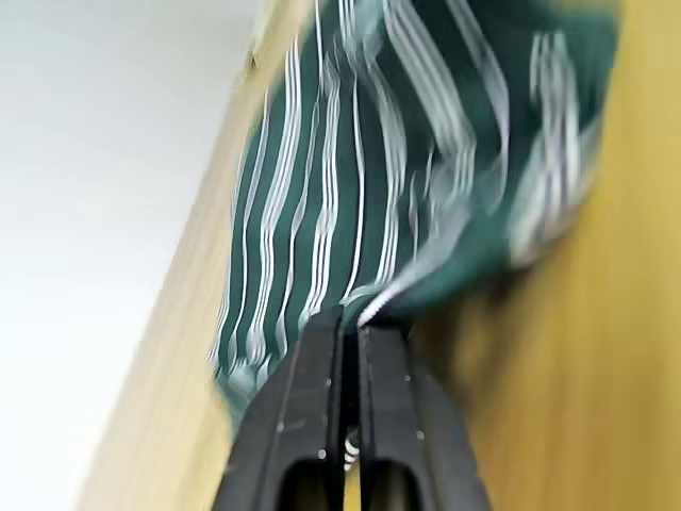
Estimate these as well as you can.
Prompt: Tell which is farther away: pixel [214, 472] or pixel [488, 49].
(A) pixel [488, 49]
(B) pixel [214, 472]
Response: B

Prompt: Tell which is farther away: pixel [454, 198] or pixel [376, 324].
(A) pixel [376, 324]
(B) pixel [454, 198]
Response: B

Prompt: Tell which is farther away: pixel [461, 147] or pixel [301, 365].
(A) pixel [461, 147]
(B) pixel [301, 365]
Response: A

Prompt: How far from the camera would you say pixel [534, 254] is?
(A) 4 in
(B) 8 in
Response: A

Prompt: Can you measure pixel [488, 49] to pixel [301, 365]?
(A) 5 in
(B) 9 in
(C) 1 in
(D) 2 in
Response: A

